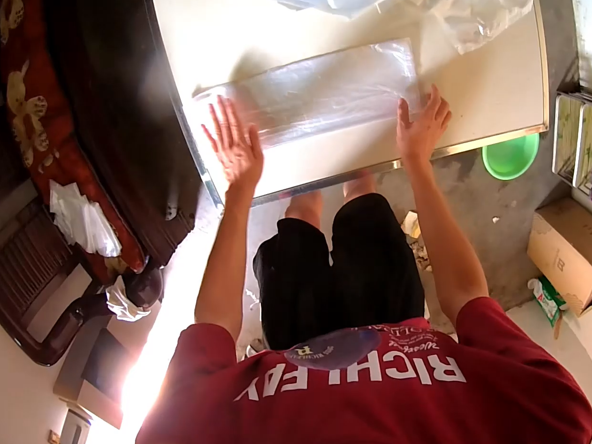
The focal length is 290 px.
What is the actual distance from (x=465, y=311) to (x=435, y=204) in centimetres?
18.1

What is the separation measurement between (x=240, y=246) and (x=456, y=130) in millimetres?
482

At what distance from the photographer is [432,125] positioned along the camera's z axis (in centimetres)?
44.0

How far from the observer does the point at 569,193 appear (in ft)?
3.564

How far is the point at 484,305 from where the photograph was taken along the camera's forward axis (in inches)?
11.59

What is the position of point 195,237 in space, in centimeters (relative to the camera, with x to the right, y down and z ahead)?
(-48.2, 8.1, 133.5)

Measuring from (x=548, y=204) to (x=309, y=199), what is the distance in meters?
1.414

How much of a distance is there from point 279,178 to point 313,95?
7.02 inches

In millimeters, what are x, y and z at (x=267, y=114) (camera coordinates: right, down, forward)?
(-58, -198, 521)

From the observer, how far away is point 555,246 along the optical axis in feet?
3.501

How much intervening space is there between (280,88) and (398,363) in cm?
47.3

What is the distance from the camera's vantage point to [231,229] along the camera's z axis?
0.477m

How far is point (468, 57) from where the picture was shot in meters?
0.422

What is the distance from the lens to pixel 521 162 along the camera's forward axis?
1012 mm

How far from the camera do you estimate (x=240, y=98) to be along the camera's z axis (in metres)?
0.506

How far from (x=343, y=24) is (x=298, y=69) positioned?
116mm

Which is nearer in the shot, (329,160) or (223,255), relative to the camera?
(223,255)

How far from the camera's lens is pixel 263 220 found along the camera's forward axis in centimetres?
126.7

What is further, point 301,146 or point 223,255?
point 301,146

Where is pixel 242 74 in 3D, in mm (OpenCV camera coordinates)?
(-107, -265, 483)

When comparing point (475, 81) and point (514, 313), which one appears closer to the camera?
point (475, 81)
